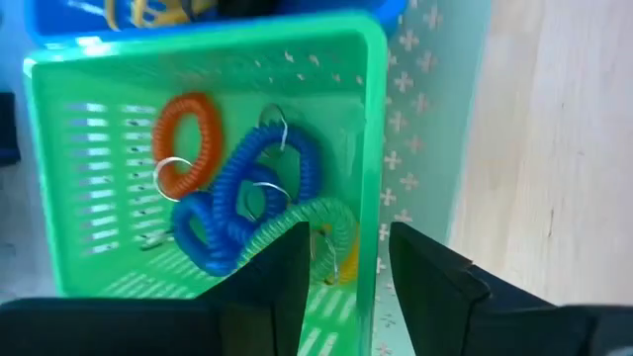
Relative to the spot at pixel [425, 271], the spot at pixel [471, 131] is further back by eighteen centimetres.
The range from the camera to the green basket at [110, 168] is twenty-five centimetres.
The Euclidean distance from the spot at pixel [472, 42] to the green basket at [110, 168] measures thirty centimetres.
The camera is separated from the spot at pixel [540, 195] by twenty-four centimetres.
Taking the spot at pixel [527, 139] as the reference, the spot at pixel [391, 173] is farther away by five centimetres.
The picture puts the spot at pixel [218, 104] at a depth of twenty-seven centimetres.
